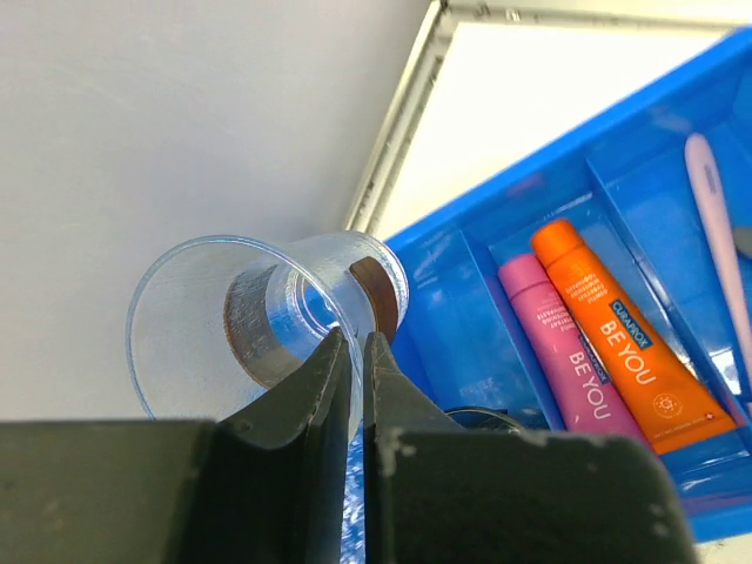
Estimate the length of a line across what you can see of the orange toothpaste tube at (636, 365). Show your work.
Physical size ~ 14.8 cm
Edges: (532, 239), (698, 440)
Size in the image = sqrt((698 - 532)**2 + (440 - 239)**2) = 261 px
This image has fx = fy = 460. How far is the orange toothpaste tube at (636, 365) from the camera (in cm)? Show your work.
Depth = focal length * physical size / size in the image = 460 * 14.8 / 261 = 26.1 cm
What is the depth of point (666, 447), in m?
0.261
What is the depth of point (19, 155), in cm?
22.4
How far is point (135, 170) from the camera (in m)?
0.271
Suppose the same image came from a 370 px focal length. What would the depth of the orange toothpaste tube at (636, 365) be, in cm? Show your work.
Depth = focal length * physical size / size in the image = 370 * 14.8 / 261 = 21.0 cm
